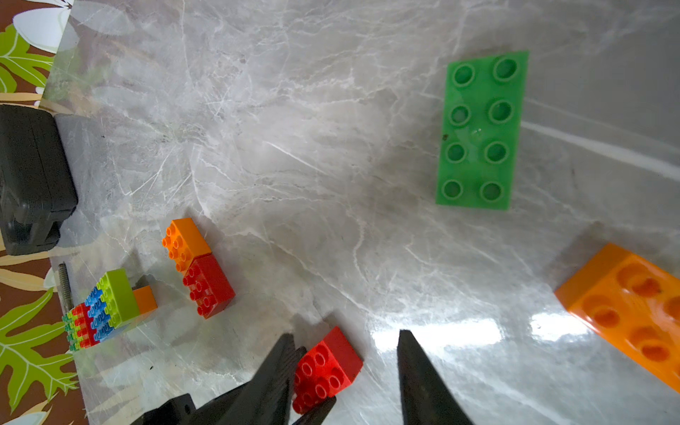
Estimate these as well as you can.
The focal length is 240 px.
Horizontal direction for moving the lime brick at 485,83 to the red block at 206,281? (left/right)
Left
Does forward motion of 8 centimeters put the gripper's fingertips on the far side of the point level with the lime brick at 485,83? Reply YES or NO.
YES
Which way, closer to the camera or farther from it, must the red block at 206,281 be carried to arrive at the lime brick at 485,83?
Closer
Which vertical direction in the image is the lime brick at 485,83 from the red block at 206,281? Answer up or down.
Up
